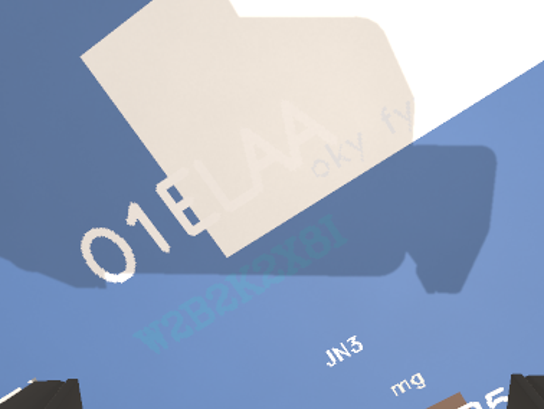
In this image, the depth of the spot at <262, 219> is roughly 11.6 centimeters.
The actual distance between the spot at <10, 239> and the spot at <262, 219> is close to 6.8 centimeters.
The spot at <287, 316> lies at roughly 12.2 centimeters from the camera.
The spot at <510, 79> sits 10.3 centimeters from the camera.
